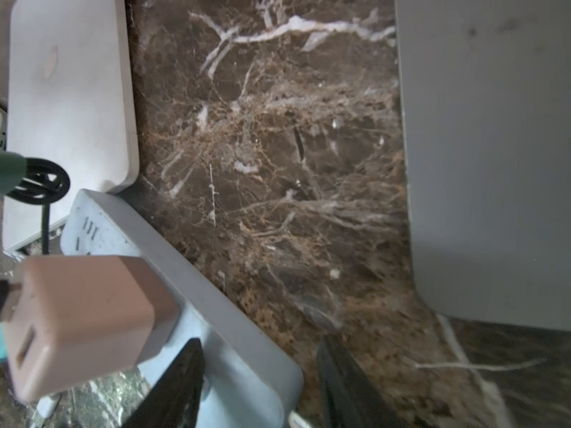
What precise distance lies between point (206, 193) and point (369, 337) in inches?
4.16

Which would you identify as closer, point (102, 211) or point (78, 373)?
point (78, 373)

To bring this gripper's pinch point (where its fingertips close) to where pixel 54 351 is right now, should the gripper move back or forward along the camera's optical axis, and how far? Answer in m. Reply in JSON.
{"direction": "back", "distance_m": 0.034}

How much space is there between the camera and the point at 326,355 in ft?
0.290

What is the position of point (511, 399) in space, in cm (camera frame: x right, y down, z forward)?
(7.0, 5.4, 8.3)

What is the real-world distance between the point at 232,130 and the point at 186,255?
0.245ft

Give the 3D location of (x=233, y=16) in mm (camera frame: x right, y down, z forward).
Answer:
(-32, -113, 143)

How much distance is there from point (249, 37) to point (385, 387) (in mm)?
173

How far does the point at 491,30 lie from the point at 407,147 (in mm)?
40

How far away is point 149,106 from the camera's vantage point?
167mm

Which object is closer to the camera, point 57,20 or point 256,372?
point 256,372

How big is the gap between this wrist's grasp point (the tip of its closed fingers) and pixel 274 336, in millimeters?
20

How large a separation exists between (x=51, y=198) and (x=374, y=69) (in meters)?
0.162

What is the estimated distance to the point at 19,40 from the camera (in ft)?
0.829

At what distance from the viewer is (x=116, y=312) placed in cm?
7.8

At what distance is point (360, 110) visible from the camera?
109 millimetres

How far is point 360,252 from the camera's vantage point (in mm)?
104

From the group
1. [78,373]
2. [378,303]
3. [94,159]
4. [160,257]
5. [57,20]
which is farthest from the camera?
[57,20]

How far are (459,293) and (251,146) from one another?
10.5 centimetres

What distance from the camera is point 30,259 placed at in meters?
0.075

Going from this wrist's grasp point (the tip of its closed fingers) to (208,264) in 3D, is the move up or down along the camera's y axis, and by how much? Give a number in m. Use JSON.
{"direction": "up", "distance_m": 0.023}

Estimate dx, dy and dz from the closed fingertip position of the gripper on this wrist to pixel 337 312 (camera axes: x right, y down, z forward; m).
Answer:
(0.030, -0.011, 0.010)

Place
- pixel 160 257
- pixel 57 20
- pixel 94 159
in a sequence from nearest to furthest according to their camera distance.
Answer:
pixel 160 257, pixel 94 159, pixel 57 20

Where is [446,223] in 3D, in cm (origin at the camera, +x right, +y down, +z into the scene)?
(5.1, 0.3, 8.2)

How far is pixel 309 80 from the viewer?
120mm

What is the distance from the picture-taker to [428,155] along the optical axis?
0.086 meters

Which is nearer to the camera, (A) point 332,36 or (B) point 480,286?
(B) point 480,286
